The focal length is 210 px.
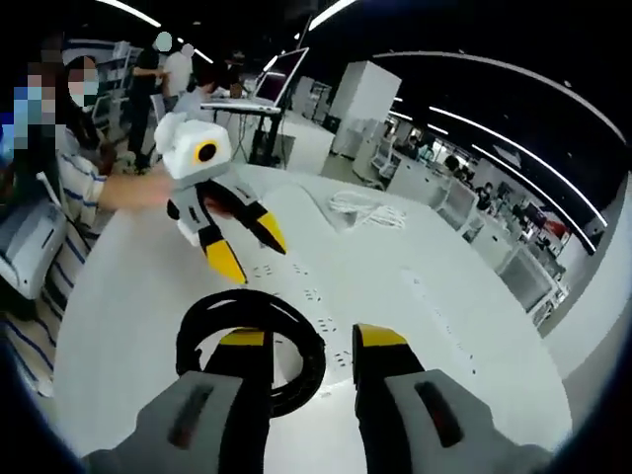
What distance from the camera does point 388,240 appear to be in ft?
1.636

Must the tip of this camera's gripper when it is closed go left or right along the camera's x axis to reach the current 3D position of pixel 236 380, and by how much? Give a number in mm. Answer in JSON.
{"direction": "left", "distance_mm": 37}

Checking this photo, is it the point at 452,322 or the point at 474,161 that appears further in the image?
the point at 474,161

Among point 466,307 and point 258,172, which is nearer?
point 466,307

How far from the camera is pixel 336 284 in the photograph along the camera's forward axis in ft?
1.053

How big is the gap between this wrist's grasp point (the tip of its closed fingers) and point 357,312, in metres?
0.177

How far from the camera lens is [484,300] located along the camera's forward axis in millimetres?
420

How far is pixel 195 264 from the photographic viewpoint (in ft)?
0.852

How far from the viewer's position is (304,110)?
187.38 inches

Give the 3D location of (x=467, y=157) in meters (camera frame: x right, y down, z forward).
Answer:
(3.796, -1.955, 3.896)

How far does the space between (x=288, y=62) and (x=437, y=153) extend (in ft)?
16.362

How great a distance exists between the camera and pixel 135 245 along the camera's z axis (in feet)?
0.775

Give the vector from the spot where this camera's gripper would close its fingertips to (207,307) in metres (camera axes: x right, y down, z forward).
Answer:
(-0.065, -0.019, -0.035)

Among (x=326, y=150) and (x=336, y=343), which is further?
(x=326, y=150)

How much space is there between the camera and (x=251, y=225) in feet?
0.763

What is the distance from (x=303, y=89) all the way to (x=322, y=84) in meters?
0.526

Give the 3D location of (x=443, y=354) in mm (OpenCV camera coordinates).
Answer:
(211, 191, 253)

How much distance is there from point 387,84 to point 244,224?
497.7 cm

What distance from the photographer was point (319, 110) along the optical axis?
4687 millimetres

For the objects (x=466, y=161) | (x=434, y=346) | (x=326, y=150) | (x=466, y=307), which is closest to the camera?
(x=434, y=346)

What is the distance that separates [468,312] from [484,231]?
1.934 m

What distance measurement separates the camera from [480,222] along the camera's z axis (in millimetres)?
1722

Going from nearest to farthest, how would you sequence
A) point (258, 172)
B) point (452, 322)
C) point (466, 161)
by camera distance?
point (452, 322), point (258, 172), point (466, 161)

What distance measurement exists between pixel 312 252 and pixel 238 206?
0.173 m

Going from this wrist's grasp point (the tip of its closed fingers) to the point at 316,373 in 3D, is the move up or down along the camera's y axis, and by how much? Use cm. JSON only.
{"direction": "down", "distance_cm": 2.7}

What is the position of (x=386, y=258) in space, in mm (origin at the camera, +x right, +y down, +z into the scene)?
(155, 47, 429)

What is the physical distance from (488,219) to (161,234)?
2782 millimetres
